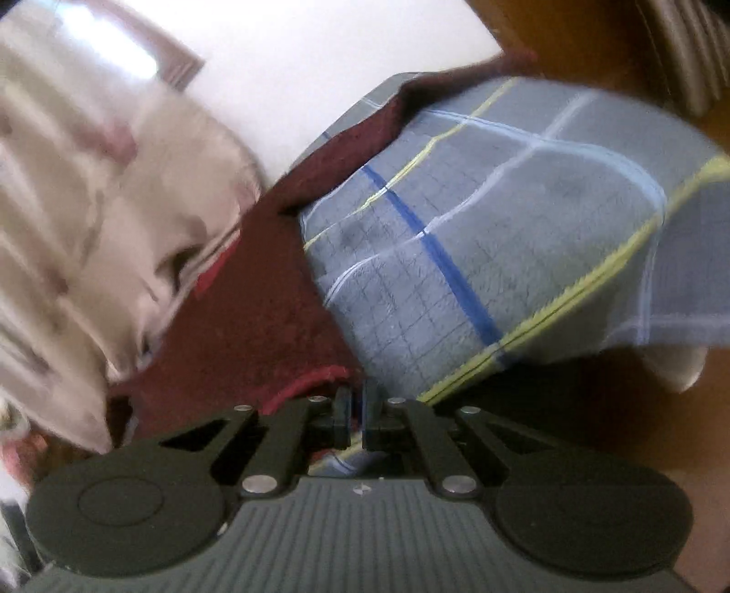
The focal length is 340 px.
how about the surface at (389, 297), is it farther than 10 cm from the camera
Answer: yes
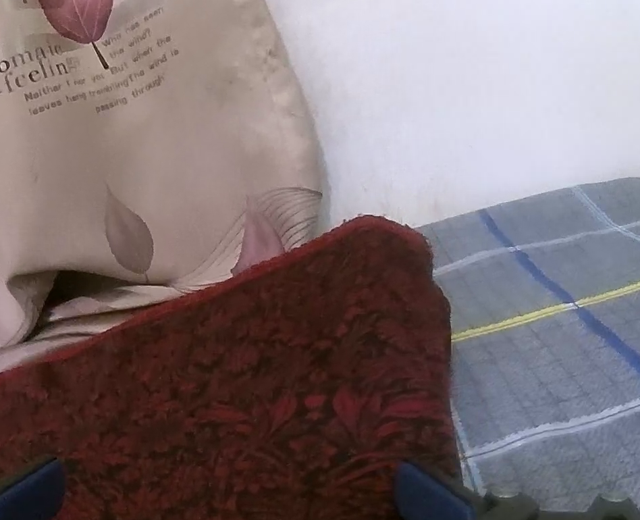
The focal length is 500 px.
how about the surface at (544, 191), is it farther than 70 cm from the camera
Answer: no
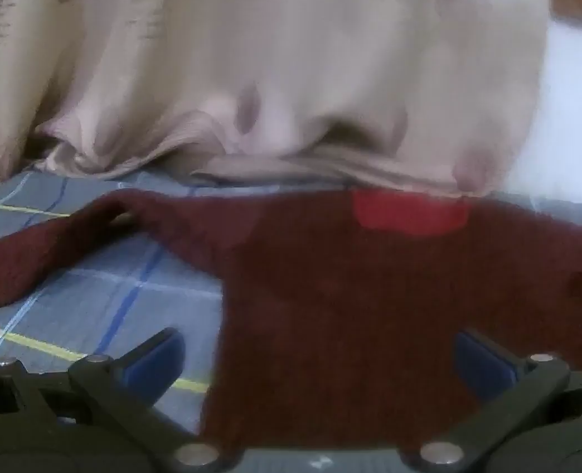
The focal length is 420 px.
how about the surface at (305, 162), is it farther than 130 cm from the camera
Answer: no
